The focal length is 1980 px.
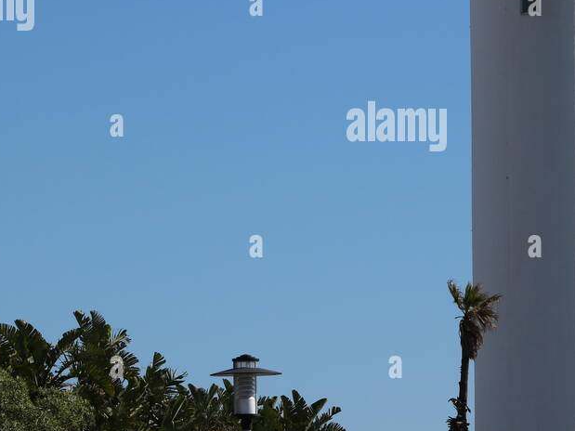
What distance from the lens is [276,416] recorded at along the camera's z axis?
61112mm

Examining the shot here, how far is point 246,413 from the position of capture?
29245 millimetres

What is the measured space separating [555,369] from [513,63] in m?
8.81

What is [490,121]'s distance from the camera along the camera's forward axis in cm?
5675

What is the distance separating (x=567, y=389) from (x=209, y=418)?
33.1ft

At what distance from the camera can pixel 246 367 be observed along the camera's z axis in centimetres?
2925

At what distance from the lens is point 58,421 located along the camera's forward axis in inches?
1509

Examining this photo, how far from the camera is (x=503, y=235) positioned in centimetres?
5593

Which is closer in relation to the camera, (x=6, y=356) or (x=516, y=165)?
(x=6, y=356)

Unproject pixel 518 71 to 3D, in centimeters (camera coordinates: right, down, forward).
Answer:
(660, -410, 5633)

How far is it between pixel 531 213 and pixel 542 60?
4400mm

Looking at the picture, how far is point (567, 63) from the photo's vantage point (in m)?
56.2

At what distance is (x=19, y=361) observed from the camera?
46123 millimetres

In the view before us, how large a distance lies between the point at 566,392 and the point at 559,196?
5511 mm

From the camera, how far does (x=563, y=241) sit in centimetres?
5553

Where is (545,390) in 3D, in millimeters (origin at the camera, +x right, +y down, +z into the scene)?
(7164, 4864, 54846)

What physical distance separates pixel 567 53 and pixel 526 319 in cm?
773

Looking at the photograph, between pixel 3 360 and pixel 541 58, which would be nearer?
pixel 3 360

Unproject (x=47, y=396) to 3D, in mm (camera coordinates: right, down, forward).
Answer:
(-4678, 3531, 39189)

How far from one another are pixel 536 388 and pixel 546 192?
18.1 feet
